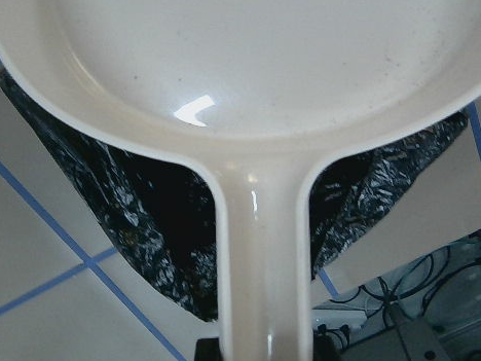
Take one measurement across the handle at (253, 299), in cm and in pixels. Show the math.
Real size: about 2.8 cm
Edges: (217, 300), (308, 299)
Size in the image = sqrt((308 - 217)^2 + (300 - 299)^2) = 91 px
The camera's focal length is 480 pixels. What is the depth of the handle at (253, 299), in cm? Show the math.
Distance from the camera = focal length * real size / size in the image = 480 * 2.8 / 91 = 14.8 cm
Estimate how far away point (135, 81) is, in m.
0.213
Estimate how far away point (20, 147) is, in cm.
48.6
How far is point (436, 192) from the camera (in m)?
0.565
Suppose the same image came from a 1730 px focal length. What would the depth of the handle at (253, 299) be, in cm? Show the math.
Distance from the camera = focal length * real size / size in the image = 1730 * 2.8 / 91 = 53.2 cm
